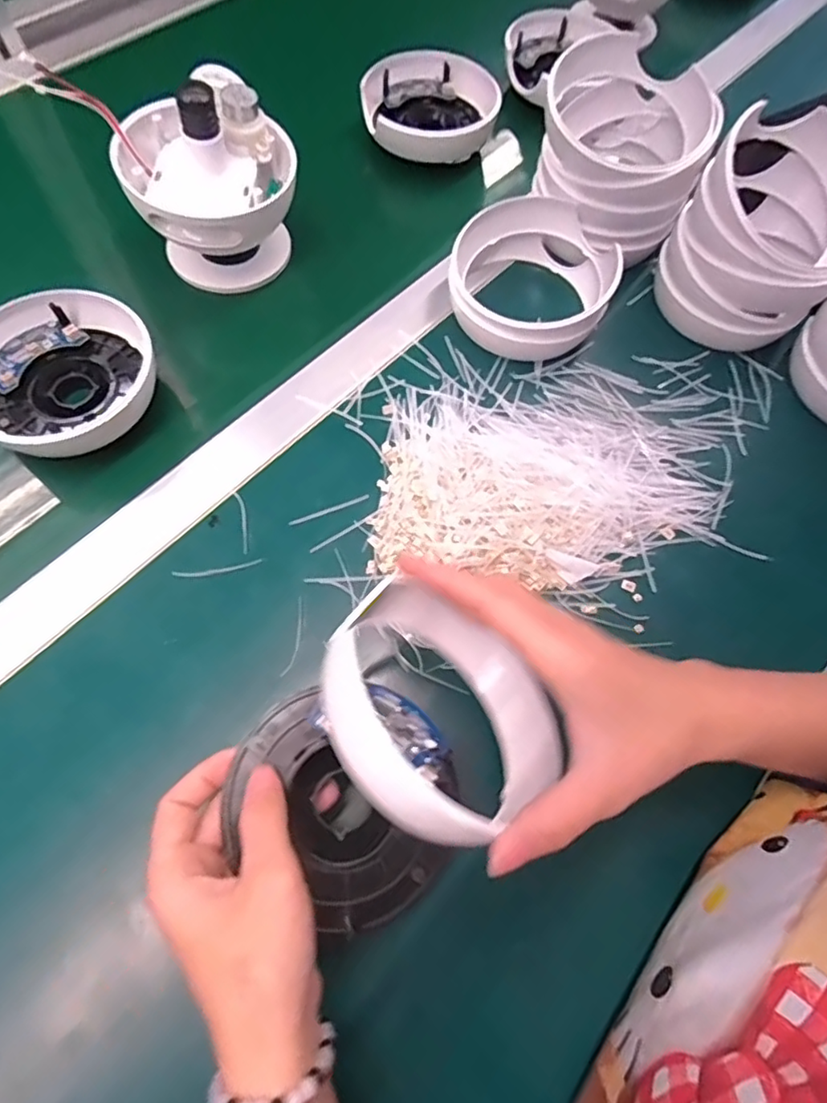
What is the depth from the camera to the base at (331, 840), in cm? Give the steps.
Edge pixels: (318, 690), (320, 933)
Real size parallel to the image plane: about 10.9 cm
Apparent size = sqrt((320 - 318)^2 + (933 - 690)^2) = 243 px
Focal length: about 580 px
Depth = focal length * real size / apparent size = 580 * 10.9 / 243 = 26.0 cm
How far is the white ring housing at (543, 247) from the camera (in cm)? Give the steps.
Edge pixels: (447, 278), (622, 278)
Real size parallel to the image plane: about 12.7 cm
Apparent size = 622 - 447 = 175 px
Depth = focal length * real size / apparent size = 580 * 12.7 / 175 = 42.1 cm
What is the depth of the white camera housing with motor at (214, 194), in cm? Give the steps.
Edge pixels: (155, 101), (274, 279)
Real size parallel to the image plane: about 15.1 cm
Apparent size = sqrt((274 - 155)^2 + (279 - 101)^2) = 214 px
Depth = focal length * real size / apparent size = 580 * 15.1 / 214 = 40.9 cm
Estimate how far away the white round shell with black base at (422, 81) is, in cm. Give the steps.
Edge pixels: (360, 99), (502, 99)
Real size parallel to the image plane: about 12.2 cm
Apparent size = 502 - 360 = 142 px
Depth = focal length * real size / apparent size = 580 * 12.2 / 142 = 49.8 cm
